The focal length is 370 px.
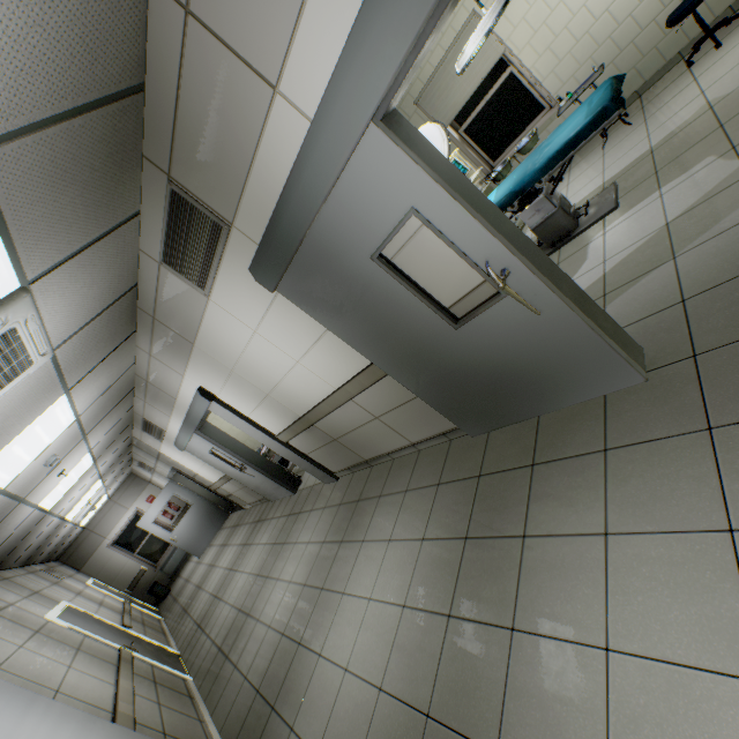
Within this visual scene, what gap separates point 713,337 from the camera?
2.04 m

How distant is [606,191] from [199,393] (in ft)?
17.8

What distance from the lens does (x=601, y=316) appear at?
7.34ft

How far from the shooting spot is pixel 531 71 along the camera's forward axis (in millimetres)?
5215

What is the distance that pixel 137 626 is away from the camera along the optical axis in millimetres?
7375

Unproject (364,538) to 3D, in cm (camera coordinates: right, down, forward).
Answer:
(-5, 175, 383)

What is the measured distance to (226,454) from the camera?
6641 millimetres

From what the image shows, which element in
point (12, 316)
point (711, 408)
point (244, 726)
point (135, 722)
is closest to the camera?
point (711, 408)

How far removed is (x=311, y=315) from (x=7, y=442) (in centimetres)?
313

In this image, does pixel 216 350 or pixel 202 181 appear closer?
pixel 202 181

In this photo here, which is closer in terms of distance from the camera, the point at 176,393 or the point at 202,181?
the point at 202,181

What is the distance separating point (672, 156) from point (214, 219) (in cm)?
415

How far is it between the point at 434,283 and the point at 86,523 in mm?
13633

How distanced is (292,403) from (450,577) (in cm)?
255

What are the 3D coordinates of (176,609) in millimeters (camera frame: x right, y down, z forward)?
(-4940, 6120, 9438)

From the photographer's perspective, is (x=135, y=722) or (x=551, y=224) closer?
(x=135, y=722)

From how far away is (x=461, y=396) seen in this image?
297 centimetres

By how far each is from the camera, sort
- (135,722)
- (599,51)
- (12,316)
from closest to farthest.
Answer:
(12,316) < (135,722) < (599,51)

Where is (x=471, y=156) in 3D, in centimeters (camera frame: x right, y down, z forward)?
(173, -361, 627)

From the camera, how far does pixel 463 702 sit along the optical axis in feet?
6.37

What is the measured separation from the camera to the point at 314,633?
3.51m

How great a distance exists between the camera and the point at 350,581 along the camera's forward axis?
3547mm

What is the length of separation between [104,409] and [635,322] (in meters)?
6.39
